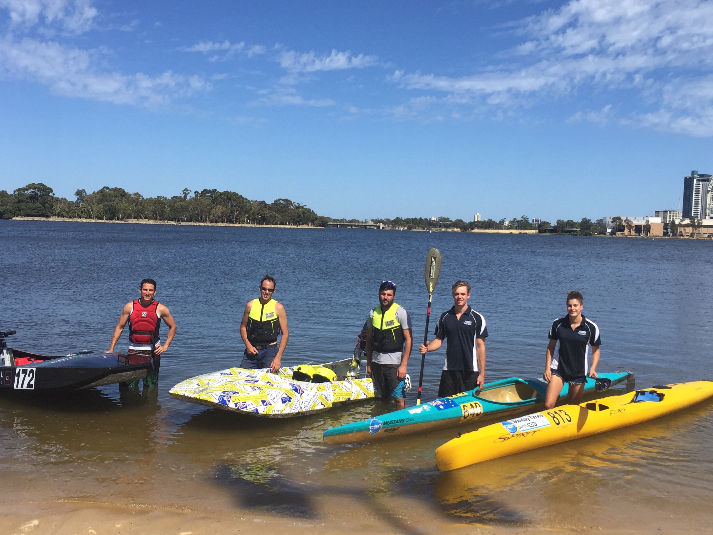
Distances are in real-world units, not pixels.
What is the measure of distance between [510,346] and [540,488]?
8.63 meters

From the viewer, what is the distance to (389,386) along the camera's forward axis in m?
8.70

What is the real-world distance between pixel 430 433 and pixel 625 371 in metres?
5.38

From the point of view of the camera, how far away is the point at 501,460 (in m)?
7.52

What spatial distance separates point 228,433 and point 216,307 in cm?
1311

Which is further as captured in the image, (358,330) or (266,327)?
(358,330)

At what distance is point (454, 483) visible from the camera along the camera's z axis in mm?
6821

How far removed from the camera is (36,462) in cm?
693

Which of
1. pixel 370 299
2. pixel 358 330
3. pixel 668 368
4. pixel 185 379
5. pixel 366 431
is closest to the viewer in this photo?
pixel 366 431

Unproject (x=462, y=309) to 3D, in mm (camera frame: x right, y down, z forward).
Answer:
(1367, 555, 8000)

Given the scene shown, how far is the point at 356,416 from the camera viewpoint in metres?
9.20

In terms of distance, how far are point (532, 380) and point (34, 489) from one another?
22.5ft

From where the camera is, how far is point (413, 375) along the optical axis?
38.7ft

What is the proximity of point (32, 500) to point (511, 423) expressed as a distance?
5.39 metres

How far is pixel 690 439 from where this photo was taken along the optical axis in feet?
28.6

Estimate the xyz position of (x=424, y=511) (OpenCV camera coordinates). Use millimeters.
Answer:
(667, 2401, 6049)

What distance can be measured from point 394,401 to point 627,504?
3512 mm

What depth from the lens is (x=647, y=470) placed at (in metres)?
7.43

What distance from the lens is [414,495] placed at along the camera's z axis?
643 centimetres

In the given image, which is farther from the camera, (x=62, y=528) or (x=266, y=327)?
(x=266, y=327)

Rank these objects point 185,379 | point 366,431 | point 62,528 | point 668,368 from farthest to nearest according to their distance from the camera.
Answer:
point 668,368 > point 185,379 > point 366,431 > point 62,528

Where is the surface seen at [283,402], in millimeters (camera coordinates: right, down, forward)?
(-997, 1848, 8321)
